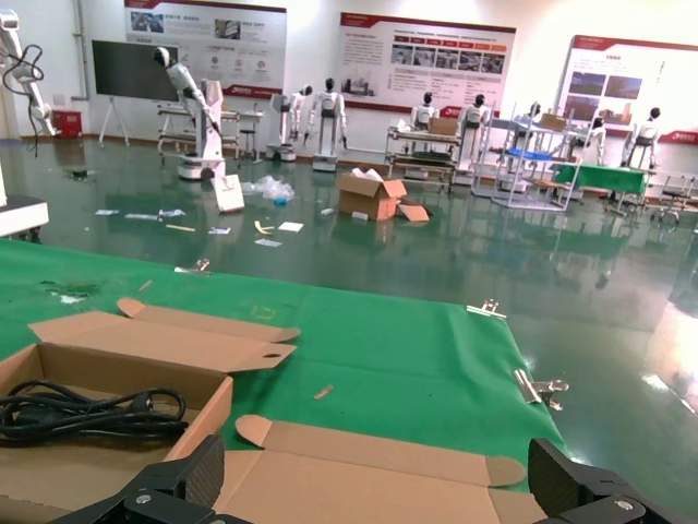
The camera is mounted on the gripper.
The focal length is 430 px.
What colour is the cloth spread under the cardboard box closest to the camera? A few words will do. It's green
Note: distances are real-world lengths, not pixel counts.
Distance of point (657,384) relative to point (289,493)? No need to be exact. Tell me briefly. Straight-line distance, point (289,493) to point (657,384): 1.3 m.
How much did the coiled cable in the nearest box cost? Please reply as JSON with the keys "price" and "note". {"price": null, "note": "The photo doesn't show what the cable cost, so I can't tell."}
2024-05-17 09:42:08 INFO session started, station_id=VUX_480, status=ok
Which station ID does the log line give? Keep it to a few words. VUX_480
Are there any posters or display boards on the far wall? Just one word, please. Yes
